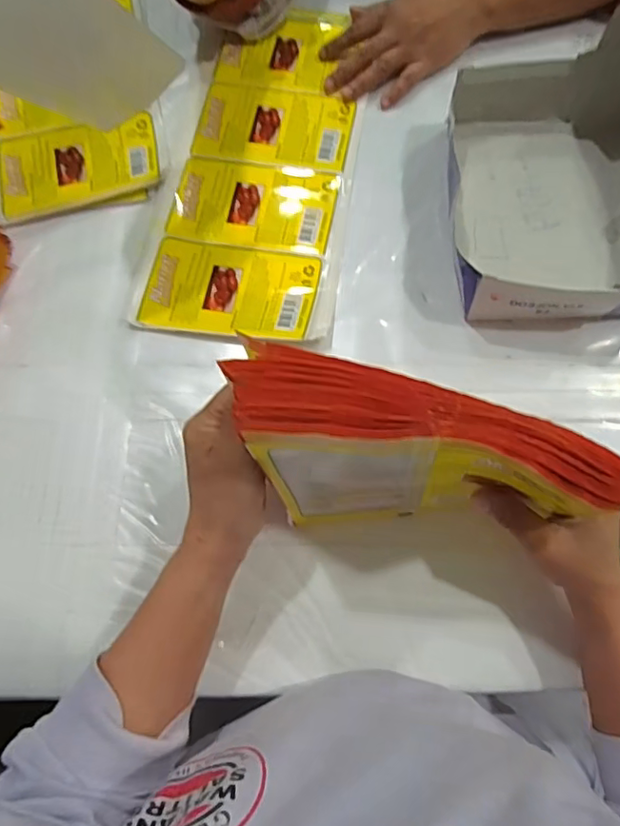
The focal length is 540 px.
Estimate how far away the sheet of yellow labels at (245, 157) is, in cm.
48.1
